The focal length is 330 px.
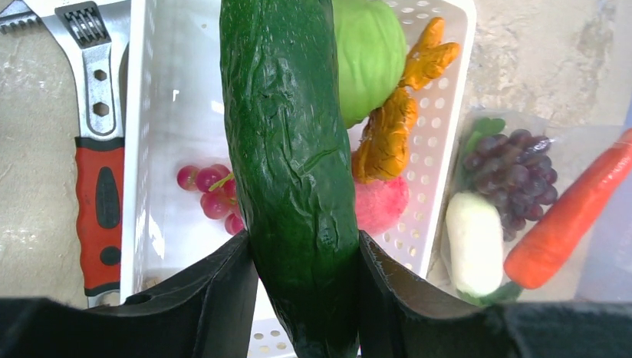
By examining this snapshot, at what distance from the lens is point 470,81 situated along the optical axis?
35.3 cm

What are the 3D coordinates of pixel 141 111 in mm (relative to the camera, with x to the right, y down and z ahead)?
(-83, -32, 159)

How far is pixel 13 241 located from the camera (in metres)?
0.21

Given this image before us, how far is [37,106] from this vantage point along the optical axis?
0.20 meters

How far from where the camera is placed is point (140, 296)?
7.5cm

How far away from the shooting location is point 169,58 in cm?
22.4

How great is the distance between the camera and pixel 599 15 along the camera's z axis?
0.43m

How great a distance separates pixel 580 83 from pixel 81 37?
22.07 inches

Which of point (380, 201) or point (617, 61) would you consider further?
point (617, 61)

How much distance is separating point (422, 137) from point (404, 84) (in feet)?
0.17

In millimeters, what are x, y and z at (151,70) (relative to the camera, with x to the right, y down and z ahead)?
(-109, -72, 220)

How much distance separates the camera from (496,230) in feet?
1.11

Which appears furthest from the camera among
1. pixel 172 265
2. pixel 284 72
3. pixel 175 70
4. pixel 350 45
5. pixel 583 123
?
pixel 583 123

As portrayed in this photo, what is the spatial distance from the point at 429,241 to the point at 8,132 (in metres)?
0.29

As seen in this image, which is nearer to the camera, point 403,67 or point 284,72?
point 284,72

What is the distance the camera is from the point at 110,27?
20.1cm

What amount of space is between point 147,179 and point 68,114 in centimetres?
6.1

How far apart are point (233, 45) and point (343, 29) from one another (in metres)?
0.10

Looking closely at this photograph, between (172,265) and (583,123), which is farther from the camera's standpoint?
(583,123)

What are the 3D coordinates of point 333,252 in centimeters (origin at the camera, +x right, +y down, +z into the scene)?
(0.6, 2.4, 10.8)

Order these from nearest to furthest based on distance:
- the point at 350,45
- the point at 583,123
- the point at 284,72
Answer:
the point at 284,72 < the point at 350,45 < the point at 583,123

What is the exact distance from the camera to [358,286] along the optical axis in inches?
4.66

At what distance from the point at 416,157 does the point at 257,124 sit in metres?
0.20
